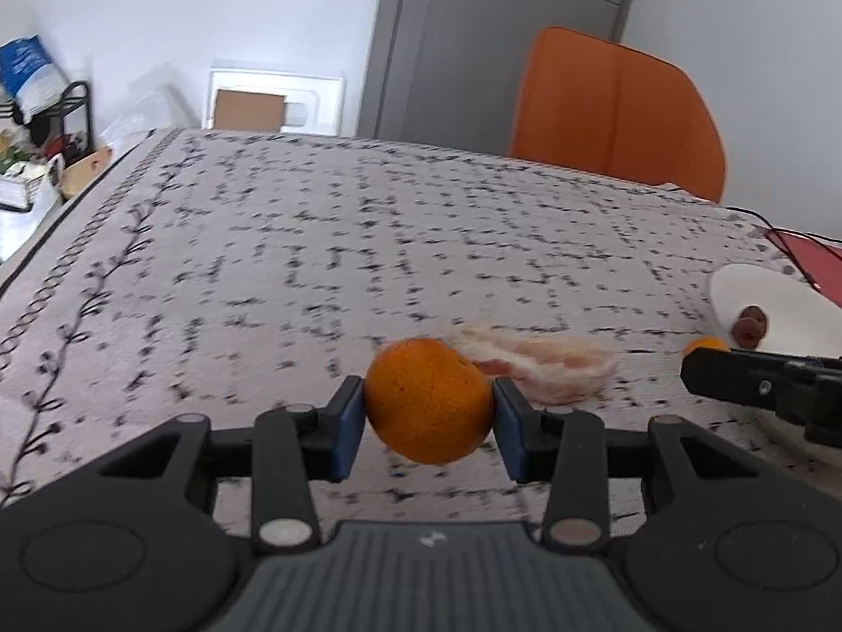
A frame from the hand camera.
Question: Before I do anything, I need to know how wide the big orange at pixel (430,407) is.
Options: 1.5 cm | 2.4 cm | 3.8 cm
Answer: 3.8 cm

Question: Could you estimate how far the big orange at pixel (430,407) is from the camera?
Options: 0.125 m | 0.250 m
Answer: 0.125 m

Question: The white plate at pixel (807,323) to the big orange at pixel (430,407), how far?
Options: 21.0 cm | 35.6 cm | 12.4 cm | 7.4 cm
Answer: 35.6 cm

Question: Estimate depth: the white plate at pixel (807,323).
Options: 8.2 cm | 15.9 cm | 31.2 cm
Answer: 31.2 cm

